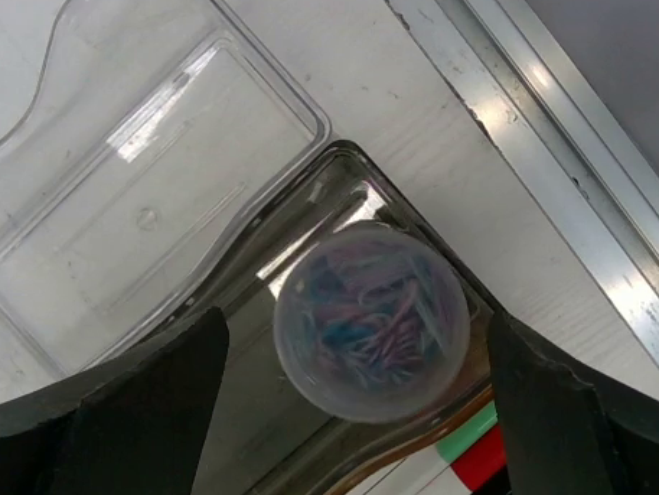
Compute the depth of the spot at (68, 221) in camera coordinates. (Unit: millimetres) Leave out the unit.
=> 239
How far is the spot at (583, 33) from me, looking through this camera in millimetres? Leave out the unit.
=> 218
How much is the distance from the spot at (326, 133) to the spot at (16, 29) in millimetres? Leave out the unit.
=> 158
